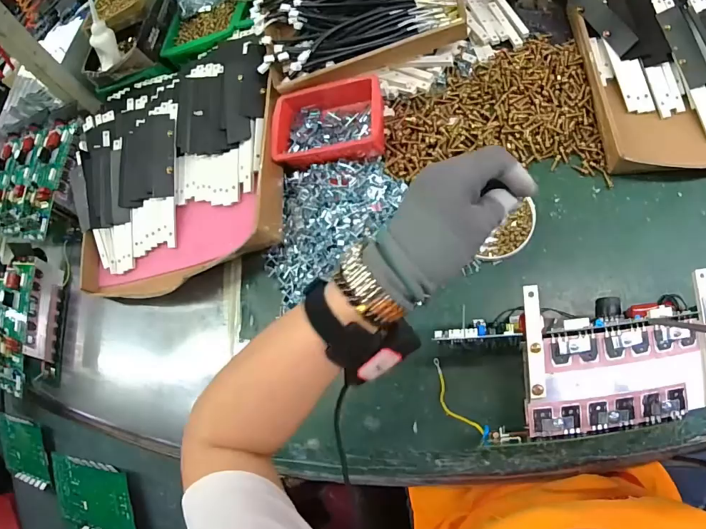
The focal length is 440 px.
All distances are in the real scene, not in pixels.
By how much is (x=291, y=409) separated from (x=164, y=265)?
0.388 metres

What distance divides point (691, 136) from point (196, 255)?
682 mm

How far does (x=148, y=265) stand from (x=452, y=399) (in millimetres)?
482

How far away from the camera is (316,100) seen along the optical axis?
569 mm

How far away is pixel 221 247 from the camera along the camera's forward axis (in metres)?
0.579

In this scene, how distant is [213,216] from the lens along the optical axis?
595 millimetres

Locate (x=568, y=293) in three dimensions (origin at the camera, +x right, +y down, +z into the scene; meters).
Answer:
(0.232, 0.037, 0.439)

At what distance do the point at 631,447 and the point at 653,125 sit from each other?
39.3 centimetres

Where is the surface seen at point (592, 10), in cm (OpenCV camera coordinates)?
(30.7, -34.3, 45.3)

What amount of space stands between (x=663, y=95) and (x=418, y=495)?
0.648 m

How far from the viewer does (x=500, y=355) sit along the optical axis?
456mm

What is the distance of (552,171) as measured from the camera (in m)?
0.473

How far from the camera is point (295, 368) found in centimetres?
31.8

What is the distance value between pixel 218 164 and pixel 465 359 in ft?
1.375

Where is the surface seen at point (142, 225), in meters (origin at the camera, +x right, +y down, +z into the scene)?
(-0.341, -0.047, 0.640)

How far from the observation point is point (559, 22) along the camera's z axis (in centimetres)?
52.9

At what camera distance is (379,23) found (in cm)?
51.2

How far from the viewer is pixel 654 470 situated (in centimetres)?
43.4
